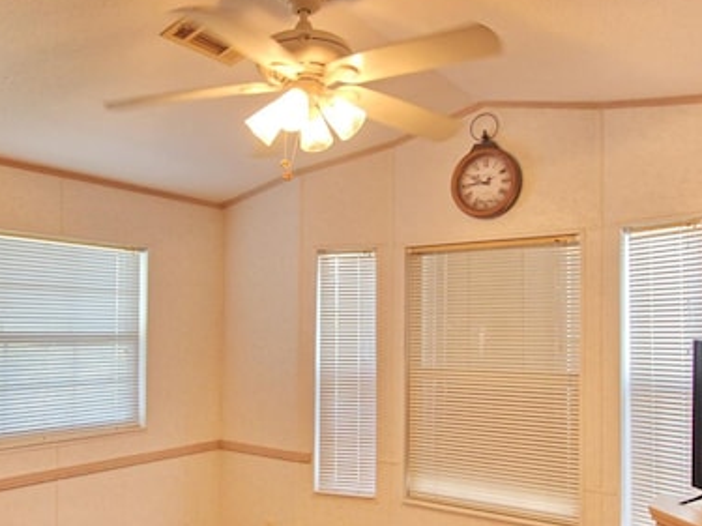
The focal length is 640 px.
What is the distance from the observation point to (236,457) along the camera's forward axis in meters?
4.10

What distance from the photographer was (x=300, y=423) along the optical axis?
12.6 feet

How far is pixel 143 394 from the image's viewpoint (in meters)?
3.78

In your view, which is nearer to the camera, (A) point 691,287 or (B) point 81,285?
(A) point 691,287

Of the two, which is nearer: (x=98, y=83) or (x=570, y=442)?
(x=98, y=83)

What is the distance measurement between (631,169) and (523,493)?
65.0 inches

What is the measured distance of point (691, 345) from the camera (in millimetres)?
2805

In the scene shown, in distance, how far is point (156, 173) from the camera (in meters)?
3.67

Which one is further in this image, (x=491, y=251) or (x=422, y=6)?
(x=491, y=251)

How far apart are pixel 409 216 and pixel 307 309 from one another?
83cm

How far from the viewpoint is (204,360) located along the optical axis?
13.6ft

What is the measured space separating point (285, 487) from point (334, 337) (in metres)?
0.98

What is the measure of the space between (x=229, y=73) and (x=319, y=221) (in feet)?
4.39

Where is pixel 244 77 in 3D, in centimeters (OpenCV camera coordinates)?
(-46, -78, 277)

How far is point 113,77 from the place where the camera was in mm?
2619

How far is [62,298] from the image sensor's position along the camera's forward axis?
3.46 meters

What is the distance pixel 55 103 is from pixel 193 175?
1117 millimetres

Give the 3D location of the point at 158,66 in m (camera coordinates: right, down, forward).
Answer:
(-0.78, -0.78, 2.60)

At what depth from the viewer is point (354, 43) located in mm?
2655

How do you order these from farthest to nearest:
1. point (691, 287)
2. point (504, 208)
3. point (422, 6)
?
point (504, 208) > point (691, 287) > point (422, 6)

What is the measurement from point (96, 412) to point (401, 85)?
95.6 inches

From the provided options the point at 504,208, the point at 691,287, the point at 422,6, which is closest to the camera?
the point at 422,6

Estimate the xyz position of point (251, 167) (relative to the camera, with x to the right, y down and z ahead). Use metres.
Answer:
(-0.60, -0.56, 3.85)
